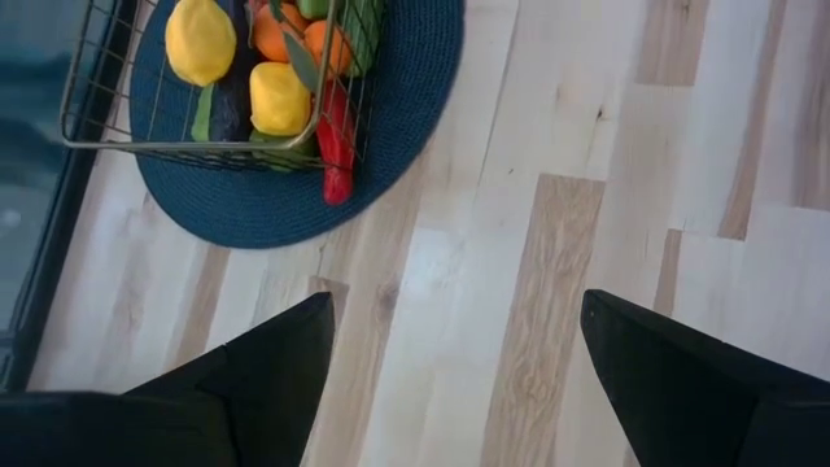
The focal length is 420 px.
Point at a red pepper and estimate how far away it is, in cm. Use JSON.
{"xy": [335, 127], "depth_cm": 32.9}
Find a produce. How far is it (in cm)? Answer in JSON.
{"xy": [269, 40], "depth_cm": 32.1}
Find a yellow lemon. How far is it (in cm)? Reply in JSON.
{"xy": [280, 96], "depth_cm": 31.3}
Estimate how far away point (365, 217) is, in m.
0.358
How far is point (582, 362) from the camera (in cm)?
28.6
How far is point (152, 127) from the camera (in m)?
0.454
